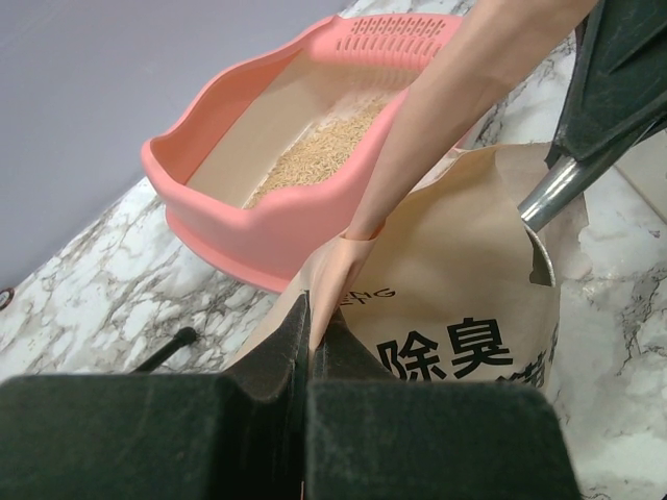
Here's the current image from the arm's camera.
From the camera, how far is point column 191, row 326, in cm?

47 centimeters

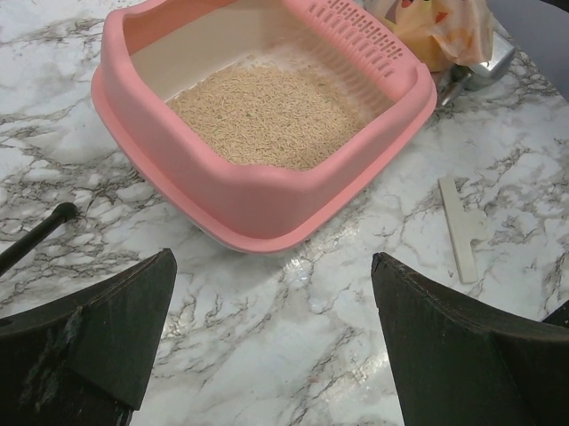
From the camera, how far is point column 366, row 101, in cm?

47 centimeters

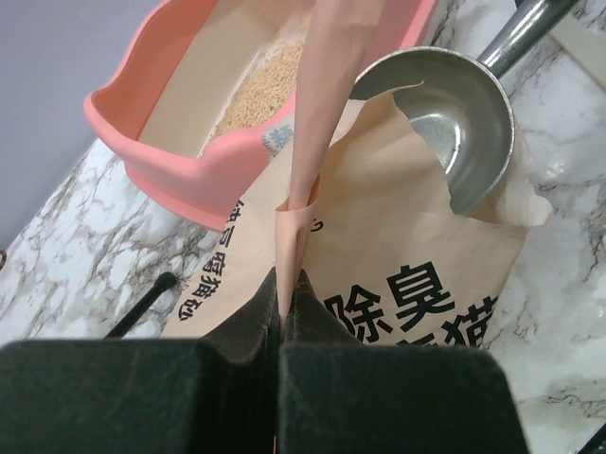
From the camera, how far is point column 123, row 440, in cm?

3 centimeters

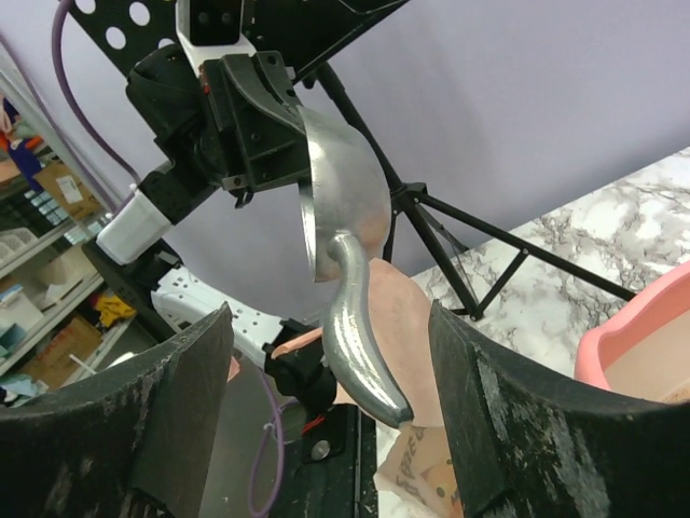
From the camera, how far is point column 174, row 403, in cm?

10 centimeters

